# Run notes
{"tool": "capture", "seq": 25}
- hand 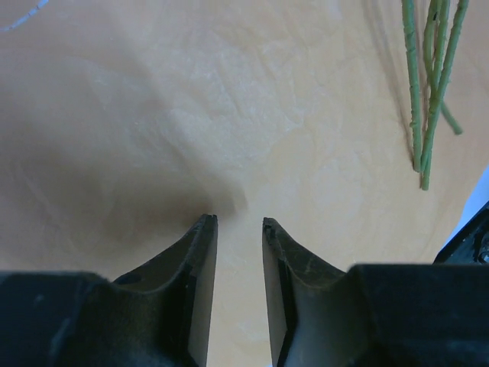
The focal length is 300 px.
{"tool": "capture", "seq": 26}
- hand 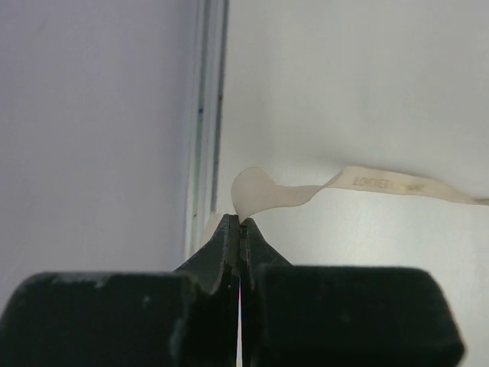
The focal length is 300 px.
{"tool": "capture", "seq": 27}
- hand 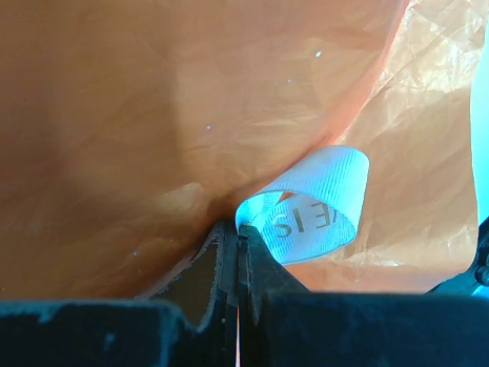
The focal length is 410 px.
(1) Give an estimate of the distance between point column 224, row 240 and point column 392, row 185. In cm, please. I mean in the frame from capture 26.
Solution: ~31.4 cm
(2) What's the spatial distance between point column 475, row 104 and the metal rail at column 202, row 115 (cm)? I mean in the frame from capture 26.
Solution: ~32.7 cm
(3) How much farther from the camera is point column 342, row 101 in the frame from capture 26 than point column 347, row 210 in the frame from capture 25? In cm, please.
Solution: 14.6 cm
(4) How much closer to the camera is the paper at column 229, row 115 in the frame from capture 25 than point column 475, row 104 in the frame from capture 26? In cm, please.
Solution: 19.7 cm
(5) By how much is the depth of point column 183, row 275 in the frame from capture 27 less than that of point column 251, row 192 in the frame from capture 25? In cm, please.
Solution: 6.7 cm
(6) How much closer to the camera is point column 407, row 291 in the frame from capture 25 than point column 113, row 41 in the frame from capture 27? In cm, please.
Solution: 6.3 cm
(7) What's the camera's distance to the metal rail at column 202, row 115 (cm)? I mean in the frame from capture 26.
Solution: ~41.6 cm
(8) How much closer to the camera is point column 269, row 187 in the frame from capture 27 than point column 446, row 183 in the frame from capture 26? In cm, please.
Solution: 20.4 cm
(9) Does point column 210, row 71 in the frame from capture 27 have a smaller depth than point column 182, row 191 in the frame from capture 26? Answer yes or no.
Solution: yes
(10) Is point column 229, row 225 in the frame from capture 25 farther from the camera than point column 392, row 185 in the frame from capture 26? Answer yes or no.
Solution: no
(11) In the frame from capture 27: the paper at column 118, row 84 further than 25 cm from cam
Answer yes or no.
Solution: no
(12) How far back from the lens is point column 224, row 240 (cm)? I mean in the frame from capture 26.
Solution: ~10.5 cm
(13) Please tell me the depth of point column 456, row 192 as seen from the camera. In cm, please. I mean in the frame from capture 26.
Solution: ~34.4 cm
